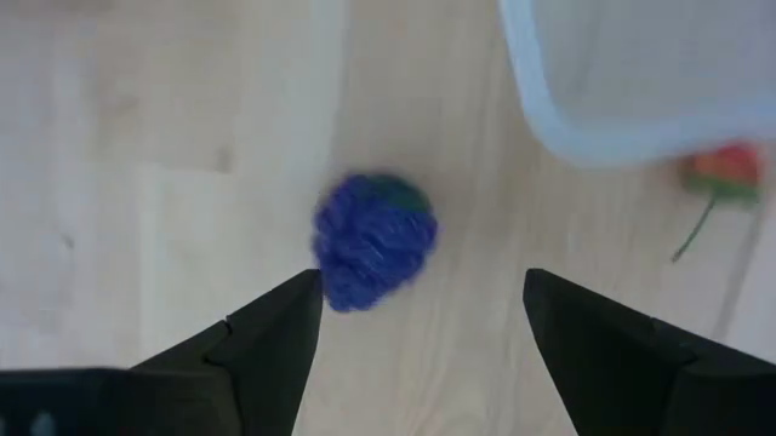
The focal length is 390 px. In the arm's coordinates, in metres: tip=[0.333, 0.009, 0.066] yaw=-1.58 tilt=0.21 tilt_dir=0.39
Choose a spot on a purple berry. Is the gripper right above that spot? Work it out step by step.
Purple berry: at (369, 242)
Spot straight below the gripper: (427, 248)
Gap right in the picture ≈ -0.023 m
Gap up in the picture ≈ 0.003 m
Picture right, in the arm's axes = (cos(yaw), sin(yaw)) = (cos(-1.58), sin(-1.58)) = (-0.009, -1.000)
Picture up, in the arm's axes = (-sin(yaw), cos(yaw)) = (1.000, -0.009)
Move = gap right · picture right + gap up · picture up = -0.023 · (-0.009, -1.000) + 0.003 · (1.000, -0.009) = (0.003, 0.023) m
New position = tip + move = (0.333, 0.009) + (0.003, 0.023) = (0.336, 0.032) m
Length of the move = √(0.003² + 0.023²) = 0.023 m
Lined up (within 0.02 m)? 0.023 ≥ 0.02, so no
